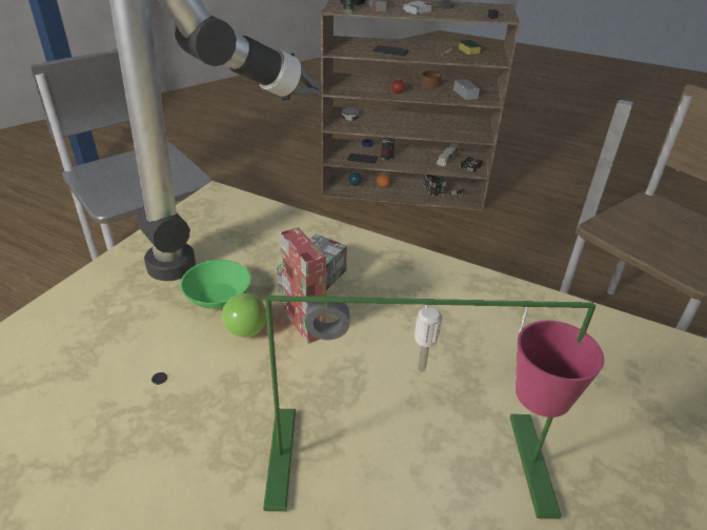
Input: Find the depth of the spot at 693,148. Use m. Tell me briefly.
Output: Estimated at 1.915 m.
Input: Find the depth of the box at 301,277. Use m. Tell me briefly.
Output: Estimated at 0.918 m.
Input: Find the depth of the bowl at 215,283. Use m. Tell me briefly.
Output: Estimated at 1.104 m.
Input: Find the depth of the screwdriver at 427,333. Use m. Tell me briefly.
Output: Estimated at 0.632 m.
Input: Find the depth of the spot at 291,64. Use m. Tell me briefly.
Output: Estimated at 1.051 m.
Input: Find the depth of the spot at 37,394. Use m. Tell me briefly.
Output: Estimated at 0.884 m.
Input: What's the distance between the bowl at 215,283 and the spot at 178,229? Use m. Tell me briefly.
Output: Straight line: 0.124 m.
